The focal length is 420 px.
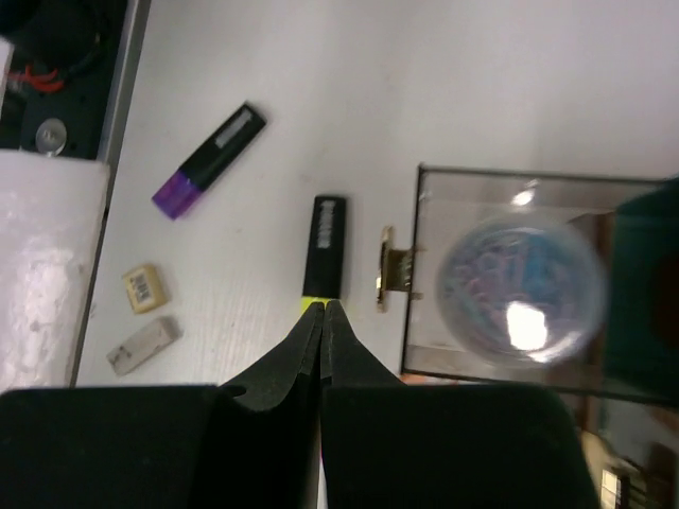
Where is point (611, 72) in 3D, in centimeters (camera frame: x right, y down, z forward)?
(18.1, -12.4, 27.7)

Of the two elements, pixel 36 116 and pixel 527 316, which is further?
pixel 36 116

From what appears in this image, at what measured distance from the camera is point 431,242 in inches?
11.47

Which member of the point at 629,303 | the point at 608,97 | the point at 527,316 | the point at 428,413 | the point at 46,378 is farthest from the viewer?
the point at 46,378

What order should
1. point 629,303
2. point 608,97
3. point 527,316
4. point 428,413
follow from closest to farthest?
point 428,413 < point 527,316 < point 629,303 < point 608,97

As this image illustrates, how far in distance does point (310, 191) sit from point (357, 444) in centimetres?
28.8

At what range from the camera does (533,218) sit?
15.6 centimetres

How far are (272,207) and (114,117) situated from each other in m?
0.160

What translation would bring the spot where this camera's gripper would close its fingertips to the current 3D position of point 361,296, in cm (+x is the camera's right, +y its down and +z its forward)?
(1.9, 0.9, 15.1)

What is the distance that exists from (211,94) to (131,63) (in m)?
0.081

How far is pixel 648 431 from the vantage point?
0.493 feet

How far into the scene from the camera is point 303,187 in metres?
0.312

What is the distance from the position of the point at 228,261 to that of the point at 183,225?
0.048 m

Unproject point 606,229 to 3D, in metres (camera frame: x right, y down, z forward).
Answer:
(0.127, -0.013, 0.200)

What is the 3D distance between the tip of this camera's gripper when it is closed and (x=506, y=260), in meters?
0.070

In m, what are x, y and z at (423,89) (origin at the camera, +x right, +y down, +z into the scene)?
(0.059, -0.121, 0.300)

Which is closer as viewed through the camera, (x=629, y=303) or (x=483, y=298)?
(x=483, y=298)

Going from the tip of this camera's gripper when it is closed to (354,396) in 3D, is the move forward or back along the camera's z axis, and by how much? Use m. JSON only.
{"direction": "back", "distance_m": 0.116}

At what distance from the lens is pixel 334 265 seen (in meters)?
0.292

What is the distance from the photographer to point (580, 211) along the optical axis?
27.7 cm

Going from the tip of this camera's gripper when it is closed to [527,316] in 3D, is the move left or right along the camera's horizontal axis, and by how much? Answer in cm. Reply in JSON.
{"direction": "right", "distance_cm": 7.4}

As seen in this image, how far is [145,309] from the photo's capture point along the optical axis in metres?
0.317

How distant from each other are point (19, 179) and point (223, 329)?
8.95 inches

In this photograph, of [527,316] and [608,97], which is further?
[608,97]

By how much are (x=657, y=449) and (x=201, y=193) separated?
11.84 inches

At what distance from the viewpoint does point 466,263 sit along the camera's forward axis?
159 millimetres

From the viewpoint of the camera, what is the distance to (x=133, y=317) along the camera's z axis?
0.331 metres
